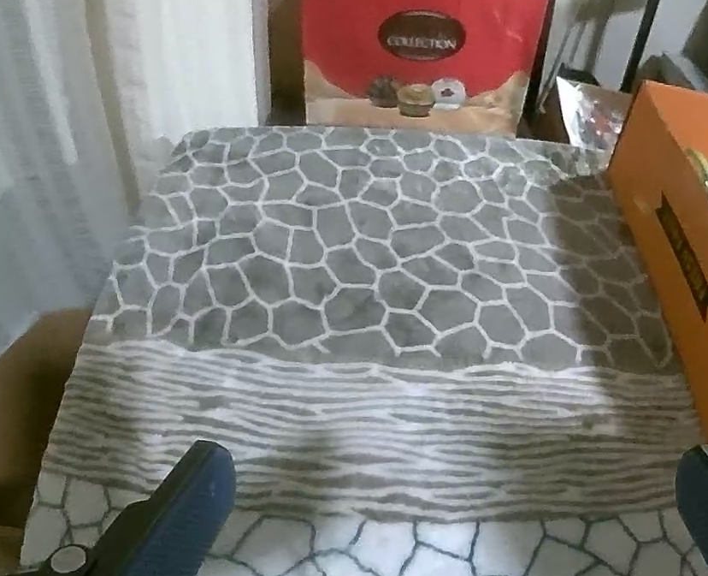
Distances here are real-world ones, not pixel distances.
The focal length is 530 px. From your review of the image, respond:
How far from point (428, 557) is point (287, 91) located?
2.496 feet

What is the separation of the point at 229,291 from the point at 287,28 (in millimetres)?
577

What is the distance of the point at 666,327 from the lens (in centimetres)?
29.3

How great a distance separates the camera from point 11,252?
0.445 metres

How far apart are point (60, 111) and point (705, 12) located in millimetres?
1254

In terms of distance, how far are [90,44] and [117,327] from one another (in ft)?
0.854

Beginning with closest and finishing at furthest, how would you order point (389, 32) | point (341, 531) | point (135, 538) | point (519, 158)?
point (135, 538) < point (341, 531) < point (519, 158) < point (389, 32)

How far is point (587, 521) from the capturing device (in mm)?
215

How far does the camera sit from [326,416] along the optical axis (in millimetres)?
263

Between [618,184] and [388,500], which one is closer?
[388,500]

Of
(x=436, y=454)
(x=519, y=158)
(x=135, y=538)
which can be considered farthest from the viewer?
(x=519, y=158)

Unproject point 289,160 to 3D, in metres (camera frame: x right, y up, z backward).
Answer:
(-0.053, 0.100, -0.408)

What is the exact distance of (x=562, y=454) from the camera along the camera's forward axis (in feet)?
0.789

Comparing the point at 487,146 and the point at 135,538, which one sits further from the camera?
the point at 487,146

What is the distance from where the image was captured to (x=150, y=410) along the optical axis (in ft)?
0.873

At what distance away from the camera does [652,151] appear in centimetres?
31.0

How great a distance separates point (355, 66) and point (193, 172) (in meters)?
0.384

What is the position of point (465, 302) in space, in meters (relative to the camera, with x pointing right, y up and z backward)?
(0.066, -0.009, -0.311)

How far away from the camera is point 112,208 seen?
49.7 centimetres

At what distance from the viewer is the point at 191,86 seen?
0.516m

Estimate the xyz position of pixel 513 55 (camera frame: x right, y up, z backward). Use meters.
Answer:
(0.210, 0.327, -0.661)

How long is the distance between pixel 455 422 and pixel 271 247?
16.6 centimetres

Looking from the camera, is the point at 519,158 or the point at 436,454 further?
the point at 519,158
